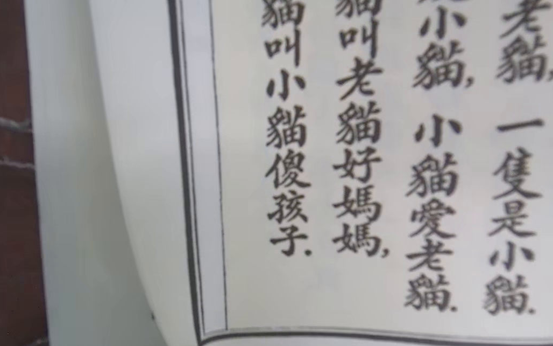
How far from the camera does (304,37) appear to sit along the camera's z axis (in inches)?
3.27

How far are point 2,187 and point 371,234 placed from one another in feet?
0.297

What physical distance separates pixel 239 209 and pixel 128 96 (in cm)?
3.6

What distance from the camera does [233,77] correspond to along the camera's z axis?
0.083 m

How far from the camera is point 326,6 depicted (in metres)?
0.082

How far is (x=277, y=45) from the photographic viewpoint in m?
0.083

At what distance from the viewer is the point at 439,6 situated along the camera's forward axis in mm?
84

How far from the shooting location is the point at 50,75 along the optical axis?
8.0 centimetres

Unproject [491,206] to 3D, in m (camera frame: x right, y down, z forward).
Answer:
(0.046, 0.007, 0.088)

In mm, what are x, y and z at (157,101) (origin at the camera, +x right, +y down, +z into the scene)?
(-28, -15, 80)

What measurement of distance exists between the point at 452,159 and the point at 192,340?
7.2 centimetres

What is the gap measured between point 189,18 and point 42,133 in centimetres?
4.5

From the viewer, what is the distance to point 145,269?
0.083m

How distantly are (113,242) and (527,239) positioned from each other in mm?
95

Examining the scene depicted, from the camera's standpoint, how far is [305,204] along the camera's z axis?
88 millimetres

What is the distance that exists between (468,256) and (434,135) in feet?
0.089

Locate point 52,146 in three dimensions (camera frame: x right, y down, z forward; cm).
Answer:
(-5.6, -0.6, 8.2)

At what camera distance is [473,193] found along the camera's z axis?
8.8cm
